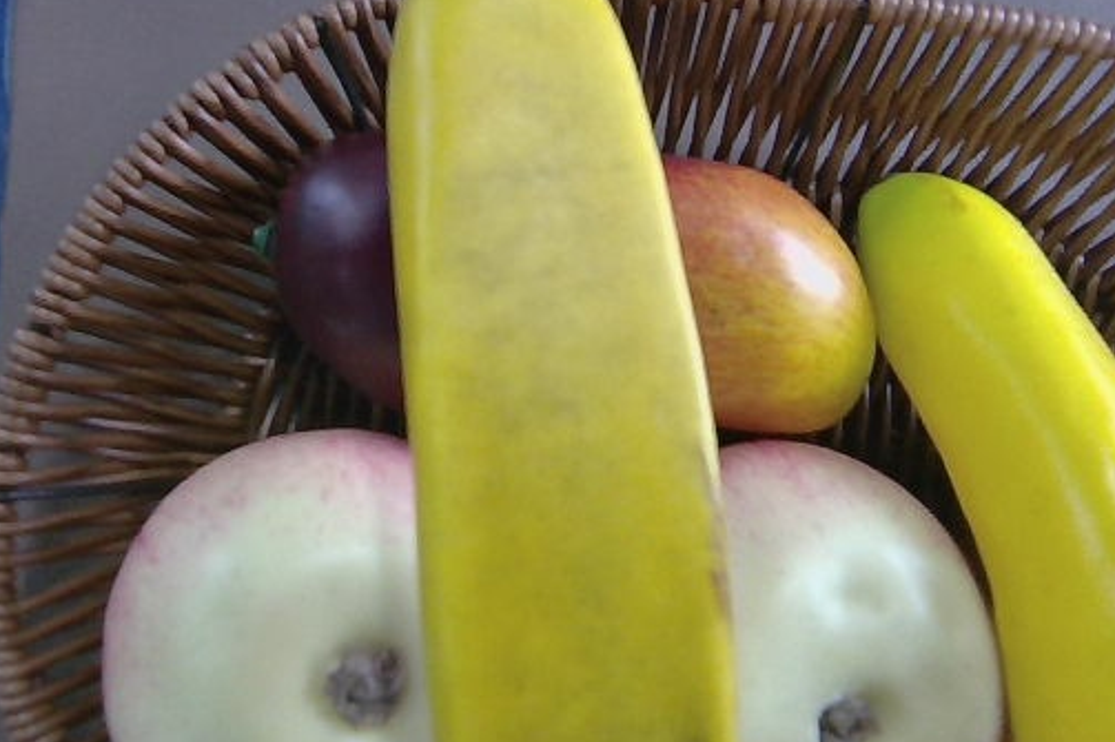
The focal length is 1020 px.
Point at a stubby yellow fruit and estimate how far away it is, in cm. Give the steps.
Location: (772, 271)
Opposite edges: (753, 169), (807, 429)
Apparent size = √((807 − 753)² + (429 − 169)²) = 266 px
True size ≈ 5.1 cm
Depth = focal length × true size / apparent size = 1020 × 5.1 / 266 = 19.6 cm
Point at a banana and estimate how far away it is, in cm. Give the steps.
Location: (575, 601)
Opposite edges: (405, 368), (696, 344)
Apparent size = √((696 − 405)² + (368 − 344)²) = 292 px
True size ≈ 3.5 cm
Depth = focal length × true size / apparent size = 1020 × 3.5 / 292 = 12.2 cm
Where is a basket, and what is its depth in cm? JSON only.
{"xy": [156, 359], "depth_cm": 21.8}
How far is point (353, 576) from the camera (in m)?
0.166
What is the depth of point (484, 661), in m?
0.115
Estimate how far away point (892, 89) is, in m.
0.217
